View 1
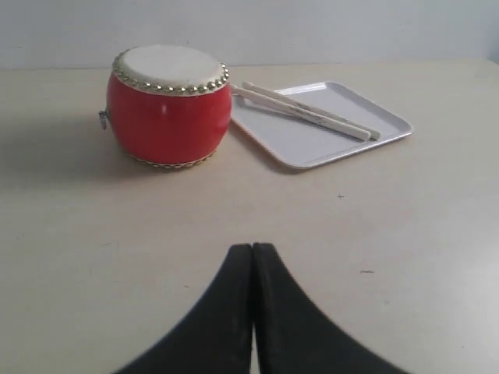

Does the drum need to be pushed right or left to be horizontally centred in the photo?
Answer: right
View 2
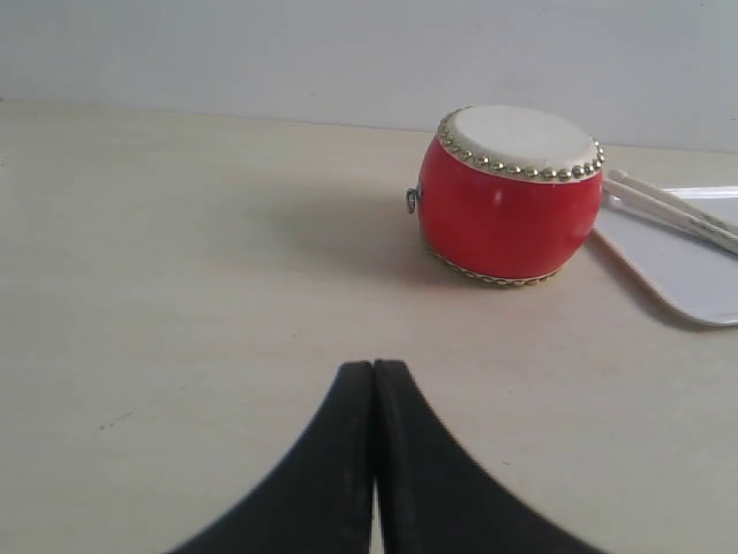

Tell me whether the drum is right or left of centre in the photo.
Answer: right
